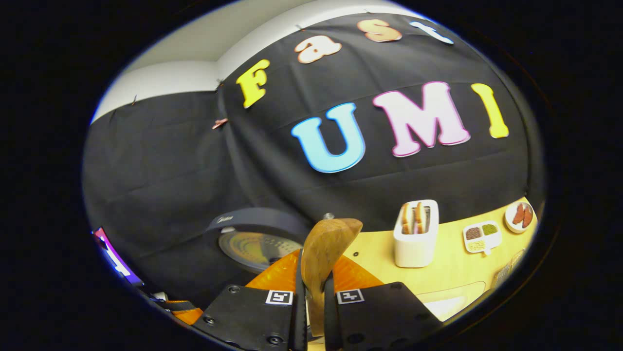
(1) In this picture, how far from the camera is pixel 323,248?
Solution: Approx. 88 mm
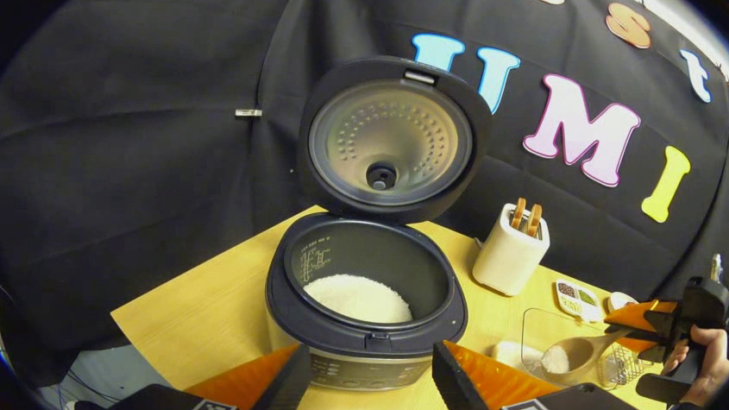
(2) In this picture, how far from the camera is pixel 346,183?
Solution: Approx. 383 mm
